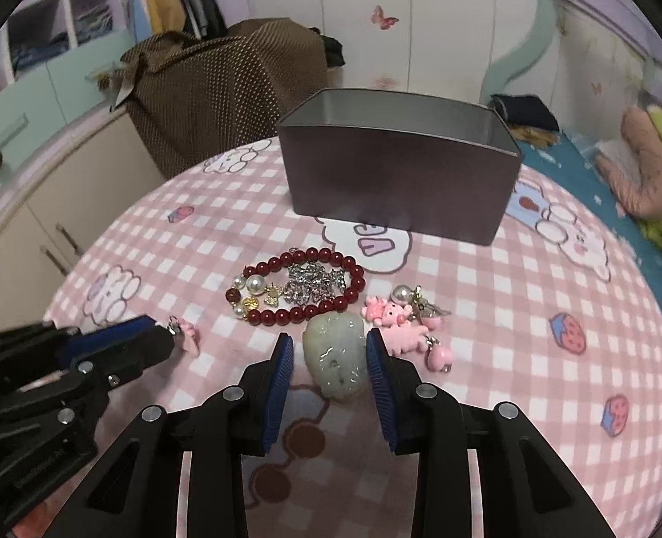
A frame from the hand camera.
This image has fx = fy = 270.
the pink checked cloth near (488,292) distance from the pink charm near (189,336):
17.0 cm.
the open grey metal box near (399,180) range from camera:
15.0 cm.
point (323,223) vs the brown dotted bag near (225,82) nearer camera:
Point (323,223).
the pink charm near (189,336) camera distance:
13.1 cm.
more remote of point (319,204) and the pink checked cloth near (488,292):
Point (319,204).
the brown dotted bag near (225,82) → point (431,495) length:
76.5 cm.
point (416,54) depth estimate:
97.1 cm.
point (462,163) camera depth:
12.7 cm.
